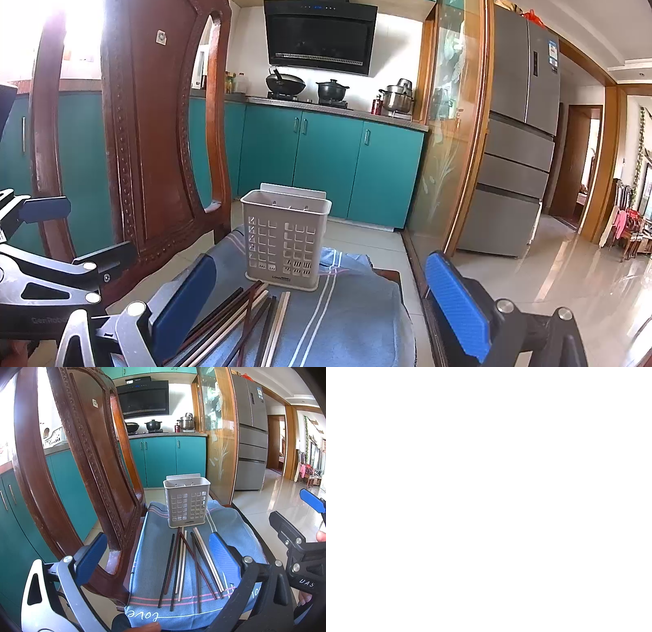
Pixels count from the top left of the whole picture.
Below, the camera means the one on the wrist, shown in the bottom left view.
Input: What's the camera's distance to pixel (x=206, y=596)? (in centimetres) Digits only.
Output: 20.7
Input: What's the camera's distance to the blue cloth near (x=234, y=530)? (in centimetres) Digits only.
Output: 36.9
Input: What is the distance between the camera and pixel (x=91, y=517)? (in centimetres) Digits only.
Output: 107.2
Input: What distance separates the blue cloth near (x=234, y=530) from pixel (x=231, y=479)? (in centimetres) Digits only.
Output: 81.4
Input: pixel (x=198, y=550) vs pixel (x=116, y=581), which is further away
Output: pixel (x=198, y=550)
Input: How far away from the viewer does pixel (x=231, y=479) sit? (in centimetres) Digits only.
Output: 100.3
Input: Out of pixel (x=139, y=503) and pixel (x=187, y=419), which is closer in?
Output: pixel (x=139, y=503)
